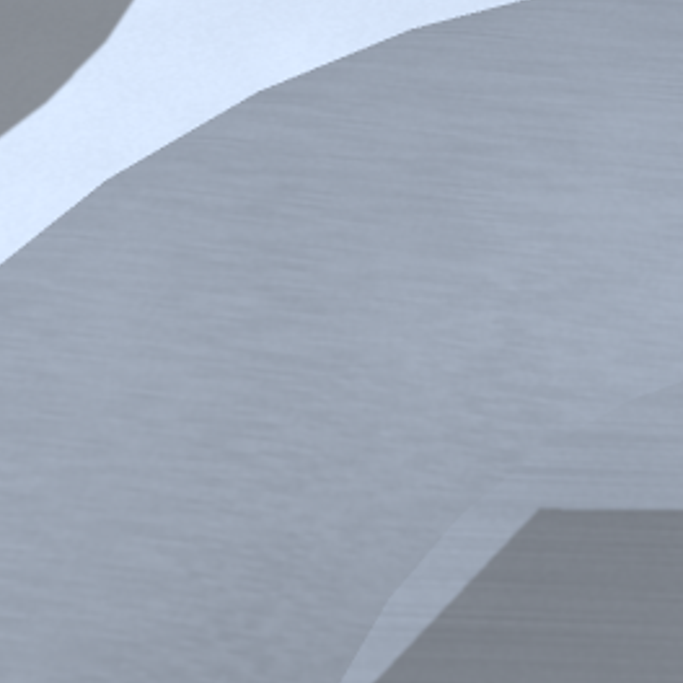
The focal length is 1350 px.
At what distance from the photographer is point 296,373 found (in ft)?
0.396

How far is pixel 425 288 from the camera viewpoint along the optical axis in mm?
127

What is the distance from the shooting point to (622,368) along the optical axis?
0.127m

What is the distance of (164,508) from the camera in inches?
4.43

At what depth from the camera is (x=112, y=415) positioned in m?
0.117

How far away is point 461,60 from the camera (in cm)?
14.0

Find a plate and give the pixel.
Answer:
[547,531]

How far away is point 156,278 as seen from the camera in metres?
0.124

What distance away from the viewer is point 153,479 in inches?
4.48
